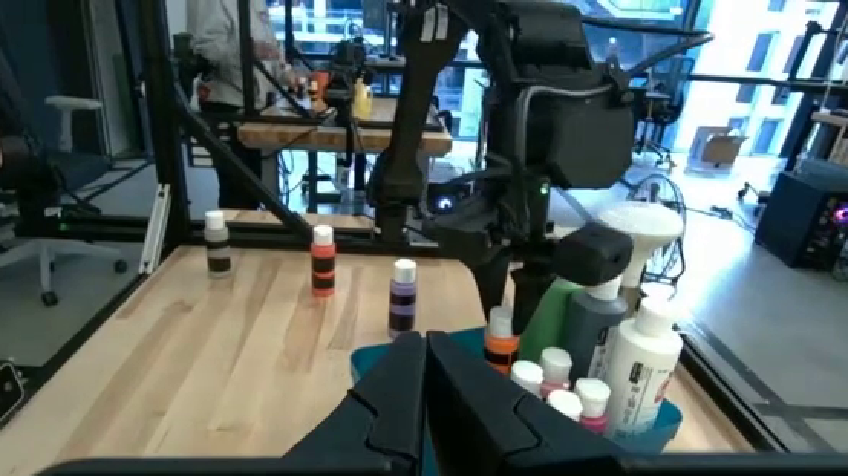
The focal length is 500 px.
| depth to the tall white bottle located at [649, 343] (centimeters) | 39.3 |
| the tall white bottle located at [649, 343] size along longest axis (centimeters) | 11.6 |
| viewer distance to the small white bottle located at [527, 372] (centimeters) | 41.1 |
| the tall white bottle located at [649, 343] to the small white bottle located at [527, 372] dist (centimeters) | 9.8 |
